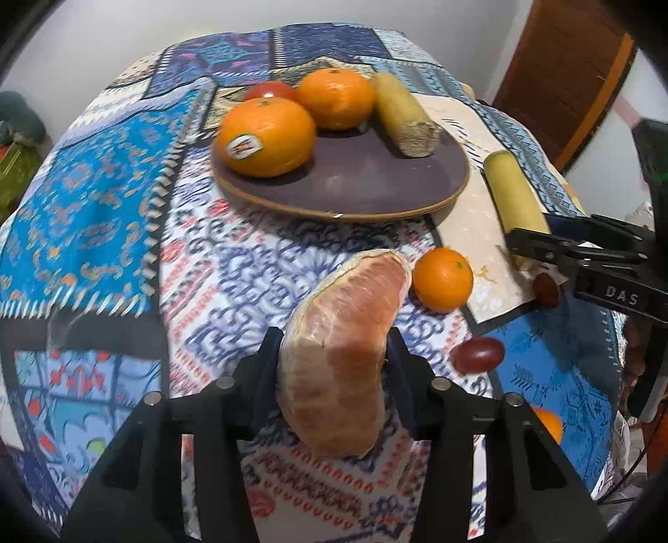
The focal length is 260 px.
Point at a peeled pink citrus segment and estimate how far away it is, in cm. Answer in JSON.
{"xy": [332, 347], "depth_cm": 9.5}
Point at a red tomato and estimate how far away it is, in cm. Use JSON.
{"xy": [267, 89], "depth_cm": 15.7}
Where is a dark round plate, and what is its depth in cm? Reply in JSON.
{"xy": [355, 176], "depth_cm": 16.4}
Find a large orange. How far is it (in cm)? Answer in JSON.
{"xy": [265, 136], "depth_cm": 12.1}
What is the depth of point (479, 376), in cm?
11.1
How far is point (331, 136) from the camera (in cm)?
19.1
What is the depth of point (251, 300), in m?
0.123
